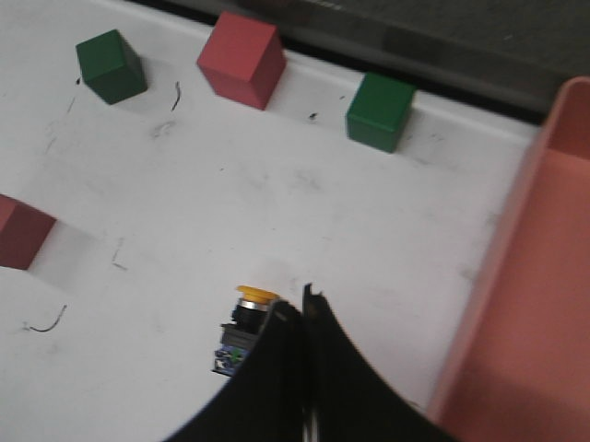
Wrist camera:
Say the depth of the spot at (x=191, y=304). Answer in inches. 17.3 inches
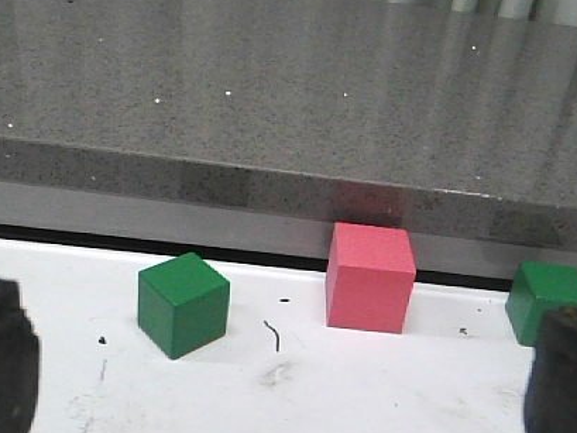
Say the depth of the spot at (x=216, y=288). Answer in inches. 19.4 inches
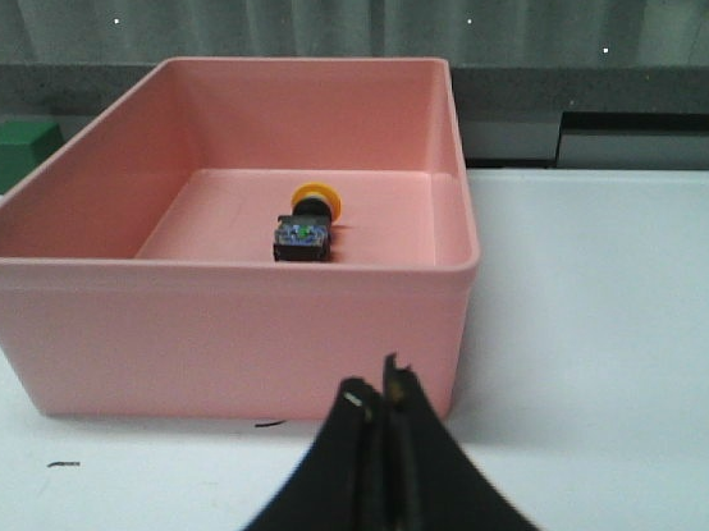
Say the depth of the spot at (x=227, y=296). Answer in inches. 11.0 inches
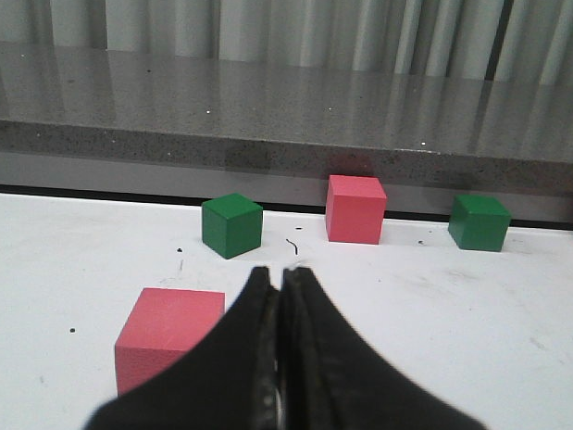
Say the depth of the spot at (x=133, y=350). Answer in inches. 11.0 inches
